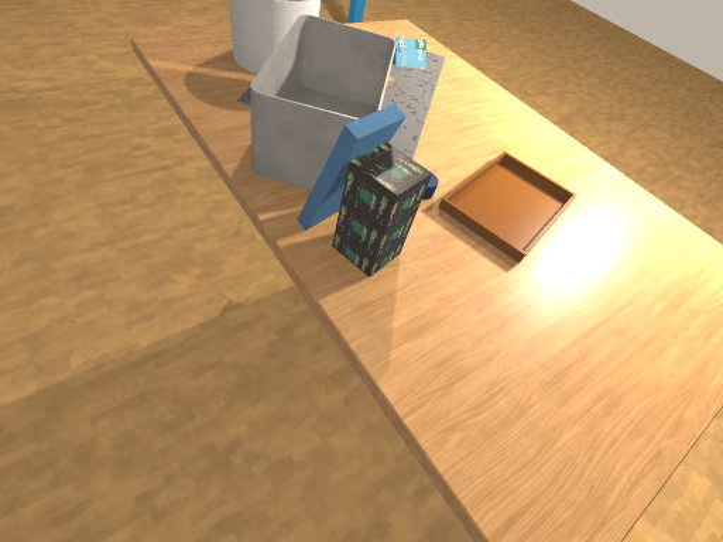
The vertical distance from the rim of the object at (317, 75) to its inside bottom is 136 mm.
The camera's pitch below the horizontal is 49°.
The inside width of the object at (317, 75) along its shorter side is 175 mm.
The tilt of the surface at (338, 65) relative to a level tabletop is 90°.
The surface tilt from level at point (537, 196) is 0°.
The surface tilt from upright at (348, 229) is 0°.
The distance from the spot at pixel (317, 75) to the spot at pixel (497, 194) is 432 mm.
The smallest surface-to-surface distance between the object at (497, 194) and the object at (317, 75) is 134 mm.
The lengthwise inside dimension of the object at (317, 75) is 300 mm.
